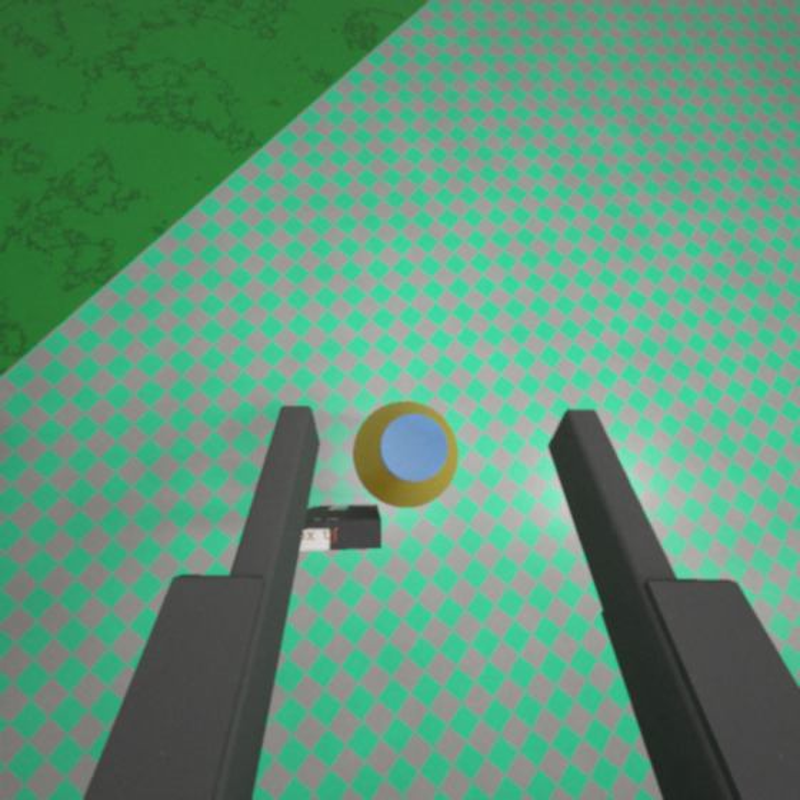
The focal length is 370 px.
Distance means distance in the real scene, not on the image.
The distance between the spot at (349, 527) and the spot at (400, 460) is 1.8 inches.
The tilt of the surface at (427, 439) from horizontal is 0°.
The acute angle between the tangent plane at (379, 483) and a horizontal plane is 57°.
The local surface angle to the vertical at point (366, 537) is 90°.
